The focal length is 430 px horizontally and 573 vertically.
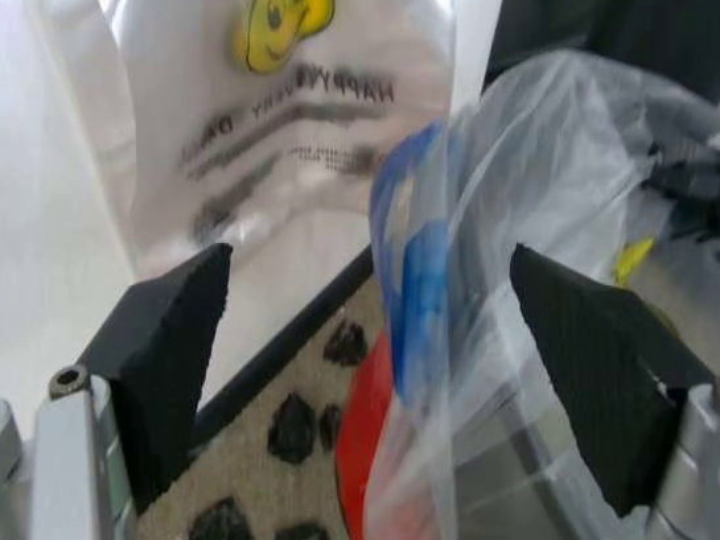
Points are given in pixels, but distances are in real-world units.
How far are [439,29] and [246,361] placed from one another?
360 mm

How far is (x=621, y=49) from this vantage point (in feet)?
2.407

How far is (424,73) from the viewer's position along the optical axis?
1.227 feet

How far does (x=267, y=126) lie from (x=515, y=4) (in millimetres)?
1103

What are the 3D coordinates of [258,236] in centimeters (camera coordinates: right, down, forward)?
(-10.5, -2.5, 43.9)

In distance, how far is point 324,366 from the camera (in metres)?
0.603

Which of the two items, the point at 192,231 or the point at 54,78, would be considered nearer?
the point at 54,78

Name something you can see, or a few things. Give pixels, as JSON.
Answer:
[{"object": "trash bin", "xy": [510, 503]}]

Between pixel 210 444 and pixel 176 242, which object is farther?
pixel 210 444

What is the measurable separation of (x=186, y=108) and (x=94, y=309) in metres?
0.141

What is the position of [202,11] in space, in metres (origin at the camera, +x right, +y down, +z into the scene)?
(-0.102, -0.127, 0.272)

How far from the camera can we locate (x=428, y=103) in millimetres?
391

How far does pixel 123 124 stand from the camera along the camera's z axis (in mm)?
264

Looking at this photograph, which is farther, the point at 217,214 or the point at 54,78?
the point at 217,214

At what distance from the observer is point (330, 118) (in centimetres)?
41.1

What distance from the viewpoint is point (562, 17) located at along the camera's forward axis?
1.219 meters

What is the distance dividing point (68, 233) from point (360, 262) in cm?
42.7

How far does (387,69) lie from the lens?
372mm
